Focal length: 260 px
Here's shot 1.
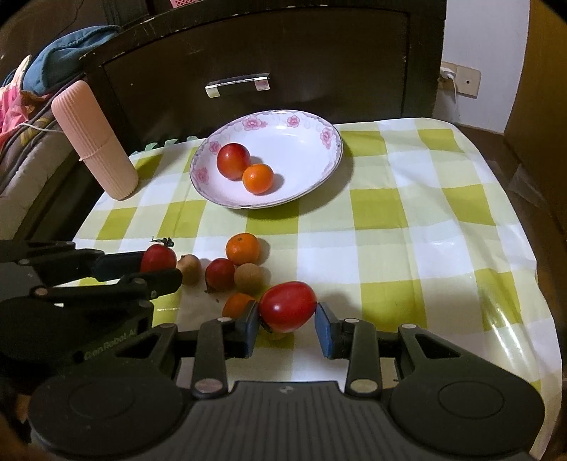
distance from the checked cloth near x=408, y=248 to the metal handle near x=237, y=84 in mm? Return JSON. {"result_mm": 297}
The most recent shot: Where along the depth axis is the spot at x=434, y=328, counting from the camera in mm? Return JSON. {"result_mm": 192}
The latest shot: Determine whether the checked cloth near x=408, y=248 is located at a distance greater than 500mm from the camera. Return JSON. {"result": false}
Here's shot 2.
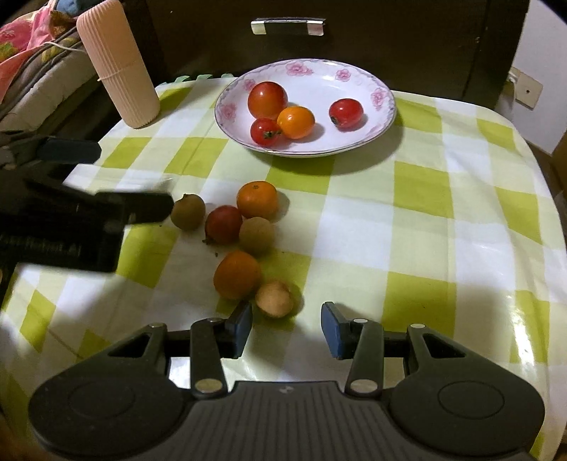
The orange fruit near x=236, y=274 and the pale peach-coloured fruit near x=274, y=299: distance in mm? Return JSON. {"result_mm": 29}
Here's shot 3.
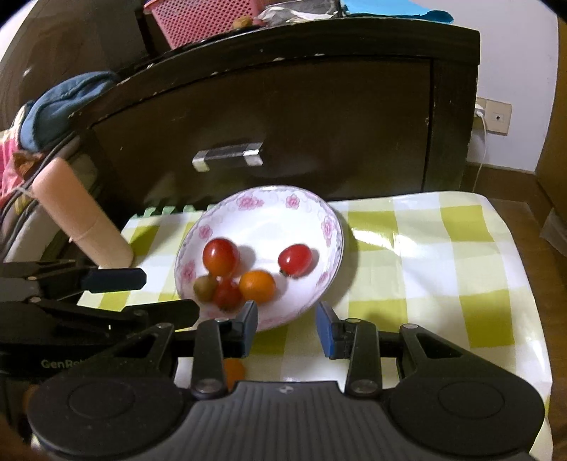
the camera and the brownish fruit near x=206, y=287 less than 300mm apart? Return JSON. {"result": true}
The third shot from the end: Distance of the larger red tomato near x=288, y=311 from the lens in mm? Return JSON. {"result_mm": 138}
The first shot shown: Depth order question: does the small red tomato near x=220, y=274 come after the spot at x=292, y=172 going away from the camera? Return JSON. {"result": false}
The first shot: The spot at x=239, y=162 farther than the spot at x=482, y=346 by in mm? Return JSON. {"result_mm": 123}
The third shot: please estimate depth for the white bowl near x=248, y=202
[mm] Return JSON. {"result_mm": 333}
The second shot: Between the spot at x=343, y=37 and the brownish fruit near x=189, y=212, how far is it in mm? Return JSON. {"result_mm": 274}
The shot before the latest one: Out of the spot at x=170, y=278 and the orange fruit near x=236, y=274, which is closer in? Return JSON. {"result": "orange fruit near x=236, y=274"}
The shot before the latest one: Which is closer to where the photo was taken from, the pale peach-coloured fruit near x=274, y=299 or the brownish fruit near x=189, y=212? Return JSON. {"result": "pale peach-coloured fruit"}
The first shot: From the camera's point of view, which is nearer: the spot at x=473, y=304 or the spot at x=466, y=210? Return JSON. {"result": "spot at x=473, y=304"}
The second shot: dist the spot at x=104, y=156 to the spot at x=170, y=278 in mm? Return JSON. {"result_mm": 228}
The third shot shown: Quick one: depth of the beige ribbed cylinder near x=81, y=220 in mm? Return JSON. {"result_mm": 257}
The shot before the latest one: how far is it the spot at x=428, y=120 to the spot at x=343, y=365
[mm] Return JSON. {"result_mm": 272}
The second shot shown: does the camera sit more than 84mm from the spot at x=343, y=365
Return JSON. {"result": true}
